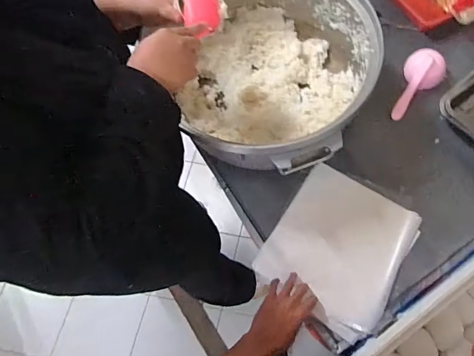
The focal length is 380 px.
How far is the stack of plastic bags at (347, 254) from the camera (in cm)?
78.3
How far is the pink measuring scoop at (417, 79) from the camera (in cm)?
89.0
